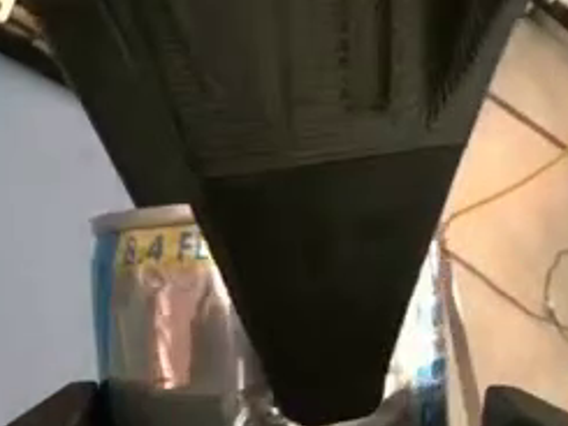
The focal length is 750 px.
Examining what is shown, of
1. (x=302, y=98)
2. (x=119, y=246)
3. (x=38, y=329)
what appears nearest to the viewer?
(x=302, y=98)

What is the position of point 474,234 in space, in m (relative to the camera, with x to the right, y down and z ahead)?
(0.620, 0.078, 2.513)

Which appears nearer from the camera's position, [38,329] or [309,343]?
[309,343]

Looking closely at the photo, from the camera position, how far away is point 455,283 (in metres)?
2.290

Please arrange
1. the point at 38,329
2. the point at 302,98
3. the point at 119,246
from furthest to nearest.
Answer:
the point at 38,329, the point at 119,246, the point at 302,98

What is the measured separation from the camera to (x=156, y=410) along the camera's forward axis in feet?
0.304

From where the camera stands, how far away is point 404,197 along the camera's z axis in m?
0.083

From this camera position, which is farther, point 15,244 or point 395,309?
point 15,244

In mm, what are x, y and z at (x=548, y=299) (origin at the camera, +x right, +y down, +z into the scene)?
(901, 303, 2607)

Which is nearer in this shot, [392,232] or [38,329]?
[392,232]

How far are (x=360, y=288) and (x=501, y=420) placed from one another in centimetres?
3.1

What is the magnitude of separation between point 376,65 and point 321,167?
11 mm

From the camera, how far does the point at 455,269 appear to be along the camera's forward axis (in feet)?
7.622

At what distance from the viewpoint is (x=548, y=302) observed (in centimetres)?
259.6

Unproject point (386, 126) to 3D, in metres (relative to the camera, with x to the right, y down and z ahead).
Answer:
(0.010, -0.009, 0.078)

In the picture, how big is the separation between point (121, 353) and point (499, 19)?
0.060 meters

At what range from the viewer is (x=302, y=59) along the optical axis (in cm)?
7.2

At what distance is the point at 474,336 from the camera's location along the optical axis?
7.209ft

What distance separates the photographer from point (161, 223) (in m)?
0.096

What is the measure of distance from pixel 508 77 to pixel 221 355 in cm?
360.9

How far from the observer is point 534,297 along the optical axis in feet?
8.377

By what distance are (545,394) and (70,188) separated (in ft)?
6.946
